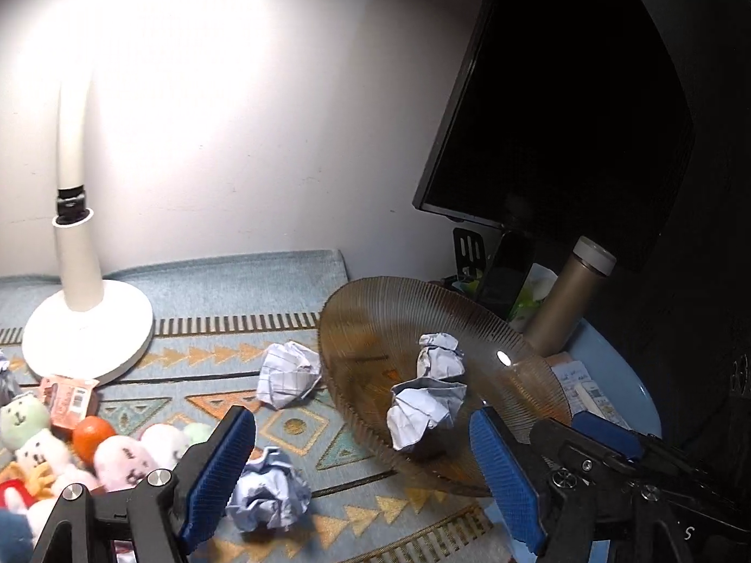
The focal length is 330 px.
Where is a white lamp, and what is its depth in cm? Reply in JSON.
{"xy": [93, 330], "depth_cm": 25.4}
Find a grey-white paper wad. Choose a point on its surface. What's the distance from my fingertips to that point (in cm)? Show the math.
Where the fingertips would meet: at (358, 408), depth ≈ 13.1 cm
Grey-white paper wad: at (292, 366), depth ≈ 29.1 cm
Forward = object depth − fingertip depth = 29.1 − 13.1 = 16.0 cm
Right of the fingertips ≈ -5.9 cm
Down from the fingertips ≈ 0.6 cm
Straight-line distance = √(forward² + right² + down²) = √(16.0² + (-5.9)² + 0.6²) = 17.1 cm
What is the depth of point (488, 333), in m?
0.399
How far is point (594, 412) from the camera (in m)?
0.365
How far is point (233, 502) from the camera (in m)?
0.165
